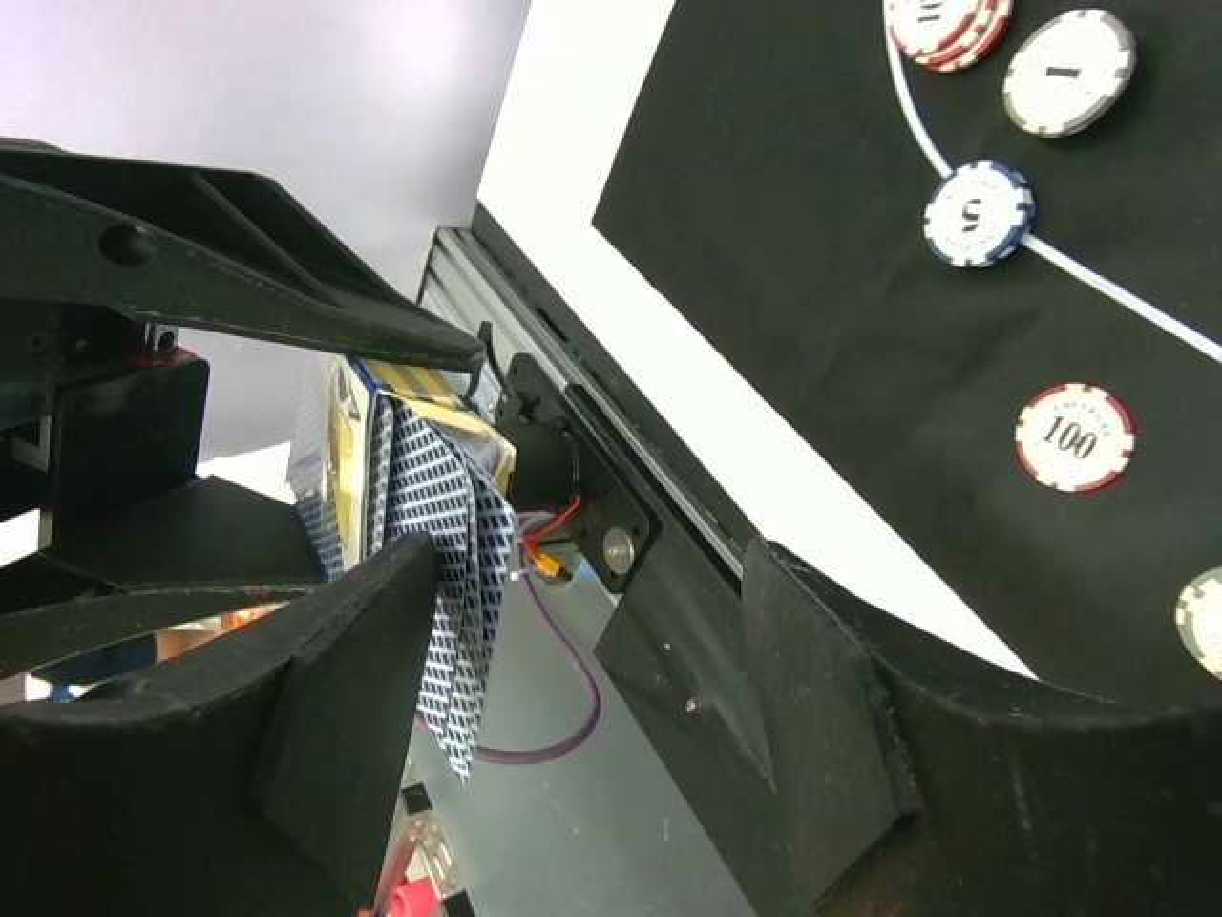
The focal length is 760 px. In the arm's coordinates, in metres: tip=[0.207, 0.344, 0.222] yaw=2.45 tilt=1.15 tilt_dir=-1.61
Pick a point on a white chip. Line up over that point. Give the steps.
White chip: pixel (1075, 440)
Spot straight below the gripper: (592, 550)
Gap right in the image ≈ 0.002 m
Gap up in the image ≈ 0.019 m
Image right, in the arm's axes = (cos(yaw), sin(yaw)) = (cos(2.45), sin(2.45)) = (-0.770, 0.638)
Image up, in the arm's axes = (-sin(yaw), cos(yaw)) = (-0.638, -0.770)
Move = gap right × image right + gap up × image up = 0.002 × (-0.770, 0.638) + 0.019 × (-0.638, -0.770) = (-0.014, -0.013) m
Goal = tip + move = (0.207, 0.344) + (-0.014, -0.013) = (0.193, 0.331) m
Distance to move = √((-0.014)² + (-0.013)²) = 0.019 m
Already lined up (within 0.02 m)? 0.019 < 0.02, so yes
